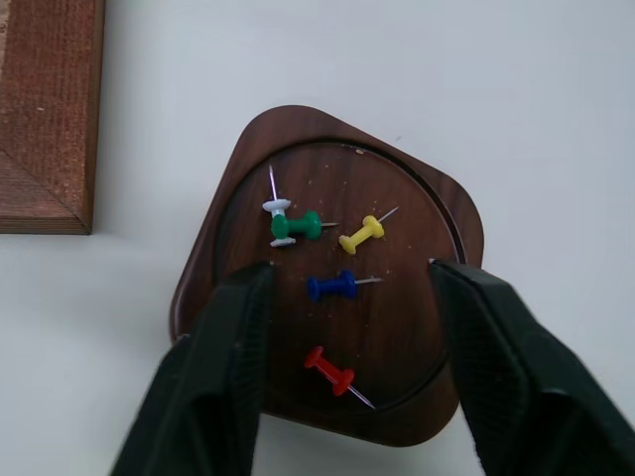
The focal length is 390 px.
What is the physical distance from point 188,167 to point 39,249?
0.145 ft

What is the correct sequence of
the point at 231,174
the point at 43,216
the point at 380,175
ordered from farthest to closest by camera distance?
1. the point at 380,175
2. the point at 231,174
3. the point at 43,216

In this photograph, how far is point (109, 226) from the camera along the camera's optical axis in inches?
4.11

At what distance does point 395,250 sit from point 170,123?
0.081 meters

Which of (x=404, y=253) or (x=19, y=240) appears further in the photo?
(x=404, y=253)

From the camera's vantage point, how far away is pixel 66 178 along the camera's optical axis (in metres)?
0.095

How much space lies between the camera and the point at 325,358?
11.1 centimetres

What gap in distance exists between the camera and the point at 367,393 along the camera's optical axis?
0.111 meters

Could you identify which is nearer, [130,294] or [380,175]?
[130,294]

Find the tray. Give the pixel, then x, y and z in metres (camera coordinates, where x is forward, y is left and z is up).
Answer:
(396,170), at (0.135, -0.029, 0.024)

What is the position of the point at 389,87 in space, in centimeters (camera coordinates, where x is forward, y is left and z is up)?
(15.2, -3.0, 5.9)

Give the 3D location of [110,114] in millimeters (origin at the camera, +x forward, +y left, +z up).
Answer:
(111, 59, 36)

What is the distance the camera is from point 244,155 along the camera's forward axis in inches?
4.48

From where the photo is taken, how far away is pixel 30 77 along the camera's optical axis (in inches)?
3.75

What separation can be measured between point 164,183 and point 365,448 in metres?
0.097

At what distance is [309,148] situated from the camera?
0.409 feet

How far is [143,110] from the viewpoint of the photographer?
115 mm
